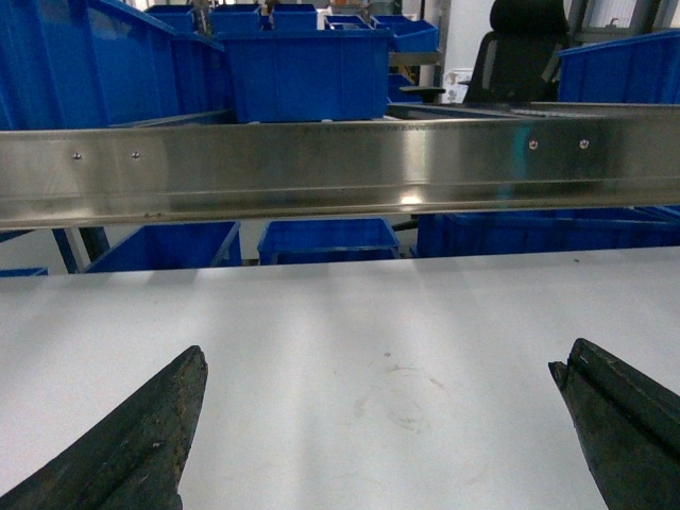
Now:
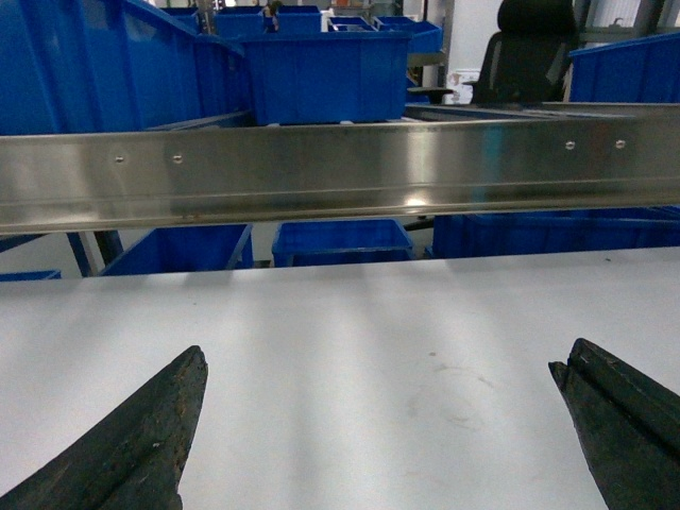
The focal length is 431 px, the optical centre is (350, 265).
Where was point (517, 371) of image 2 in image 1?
[470, 372]
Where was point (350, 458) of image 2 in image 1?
[289, 458]
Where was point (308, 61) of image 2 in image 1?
[289, 59]
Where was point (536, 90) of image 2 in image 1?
[530, 90]
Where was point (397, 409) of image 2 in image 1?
[344, 410]
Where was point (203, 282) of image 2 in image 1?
[168, 280]
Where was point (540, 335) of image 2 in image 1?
[498, 336]
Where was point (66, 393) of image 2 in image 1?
[14, 391]
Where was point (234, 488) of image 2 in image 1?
hidden
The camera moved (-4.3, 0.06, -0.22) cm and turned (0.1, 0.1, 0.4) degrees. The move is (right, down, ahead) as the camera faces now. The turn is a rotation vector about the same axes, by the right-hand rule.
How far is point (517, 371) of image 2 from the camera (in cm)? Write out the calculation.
Match in image 1: (470, 372)
Lens distortion: small
Without the rotation = (470, 372) rotated by (-0.1, -0.1, -0.4) degrees = (470, 372)
Shift in x = 470 − 517 = -47 px
Pixels from centre = 470 − 350 = 120 px
Depth = (focal length × move right − pixels from centre × move ahead) / shift = (431 × (-4.3) − 120 × (-0.22)) / (-47) = (-1853.3 − (-26.4)) / (-47) = -1826.9 / (-47) = 38.9 cm
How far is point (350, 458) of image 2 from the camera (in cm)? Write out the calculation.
Match in image 1: (289, 458)
Lens distortion: small
Without the rotation = (289, 458) rotated by (-0.1, -0.1, -0.4) degrees = (290, 459)
Shift in x = 290 − 350 = -60 px
Pixels from centre = 290 − 350 = -60 px
Depth = (focal length × move right − pixels from centre × move ahead) / shift = (431 × (-4.3) − (-60) × (-0.22)) / (-60) = (-1853.3 − 13.2) / (-60) = -1866.5 / (-60) = 31.1 cm
